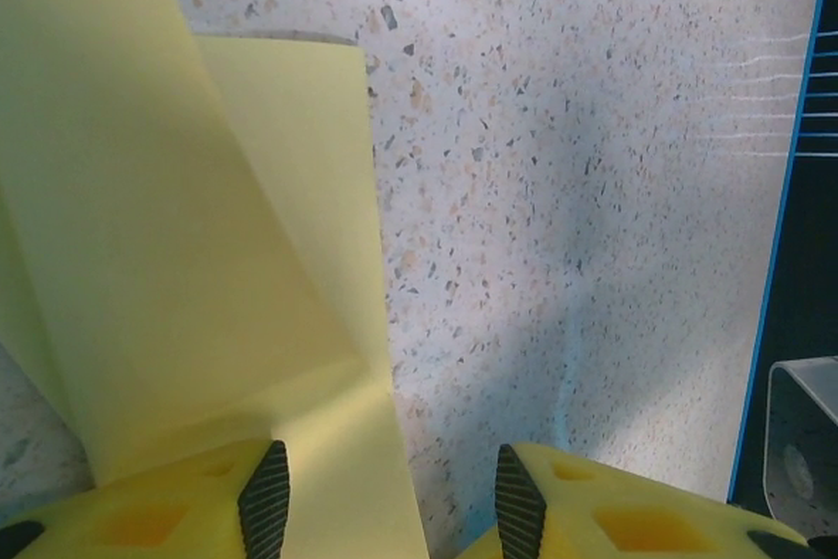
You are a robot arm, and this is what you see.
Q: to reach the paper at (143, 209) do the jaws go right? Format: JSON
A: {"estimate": false}
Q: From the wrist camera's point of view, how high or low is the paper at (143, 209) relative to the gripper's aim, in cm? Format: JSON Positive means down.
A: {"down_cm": -5}
